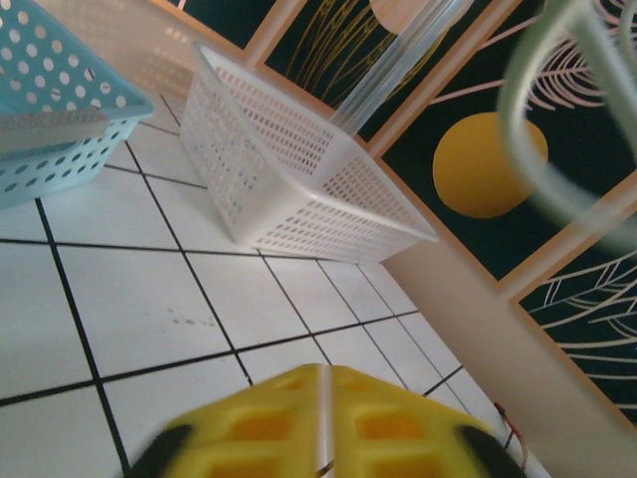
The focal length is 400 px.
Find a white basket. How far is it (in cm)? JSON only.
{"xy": [295, 188], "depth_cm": 32.0}
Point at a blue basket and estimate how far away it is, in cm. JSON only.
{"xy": [50, 74], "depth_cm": 29.7}
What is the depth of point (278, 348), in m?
0.326
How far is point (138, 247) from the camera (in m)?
0.301
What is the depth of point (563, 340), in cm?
56.4
